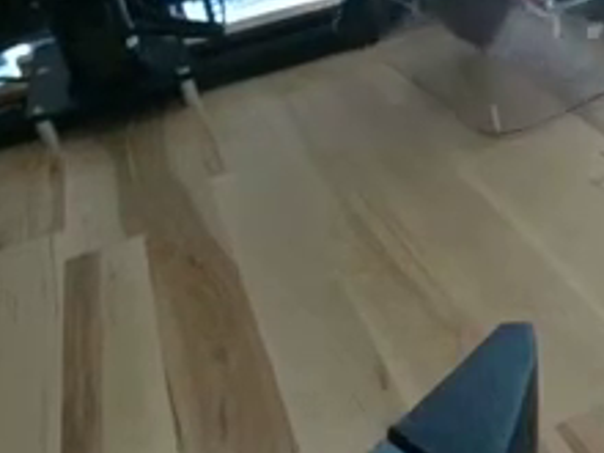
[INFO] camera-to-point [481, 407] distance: 0.079 metres
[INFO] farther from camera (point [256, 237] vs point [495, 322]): point [256, 237]
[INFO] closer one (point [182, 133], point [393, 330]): point [393, 330]
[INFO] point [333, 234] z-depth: 0.496 metres
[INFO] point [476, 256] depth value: 0.438 metres
